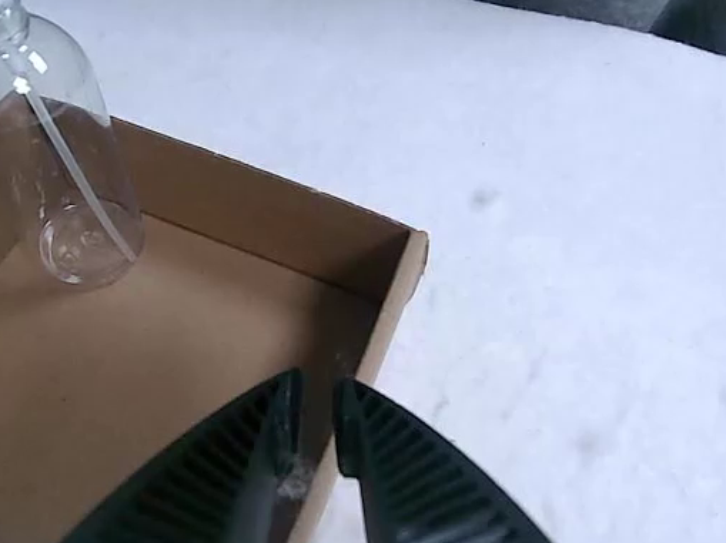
How much farther into the scene does point x=382, y=79 lie than point x=253, y=361?
104 millimetres.
Identify the one closer to the camera: the brown cardboard box at x=263, y=218 or point x=57, y=93.
Point x=57, y=93.
Looking at this photo, what's the depth of point x=709, y=416?
263 millimetres.
How far is point x=542, y=10 from me, looking through this camera?
435 millimetres.
